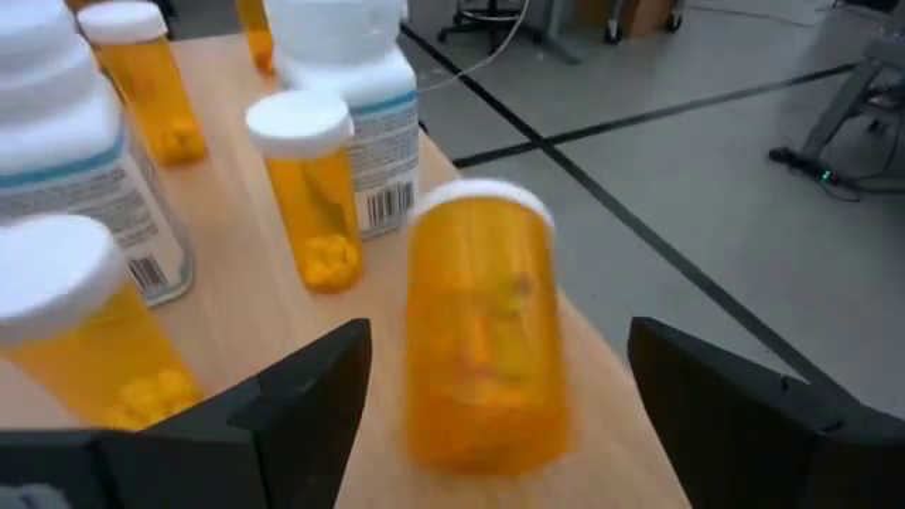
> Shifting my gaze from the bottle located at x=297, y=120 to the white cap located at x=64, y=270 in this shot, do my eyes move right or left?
left
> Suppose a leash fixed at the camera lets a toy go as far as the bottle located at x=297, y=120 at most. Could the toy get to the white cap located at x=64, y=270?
yes
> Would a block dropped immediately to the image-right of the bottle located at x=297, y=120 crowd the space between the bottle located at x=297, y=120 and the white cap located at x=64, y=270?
no
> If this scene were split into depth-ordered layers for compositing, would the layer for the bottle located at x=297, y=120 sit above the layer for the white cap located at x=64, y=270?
no
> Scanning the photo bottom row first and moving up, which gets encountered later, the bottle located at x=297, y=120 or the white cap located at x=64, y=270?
the bottle
